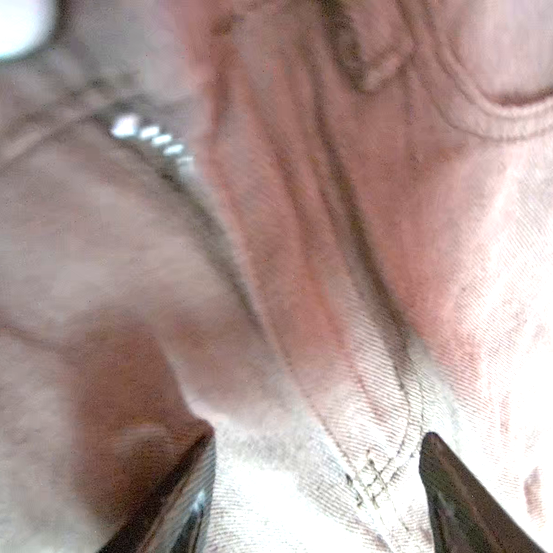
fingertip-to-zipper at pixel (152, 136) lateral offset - left by 3.5 cm
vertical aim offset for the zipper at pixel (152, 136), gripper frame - up by 8.2 cm
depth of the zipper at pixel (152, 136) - 6.8 cm
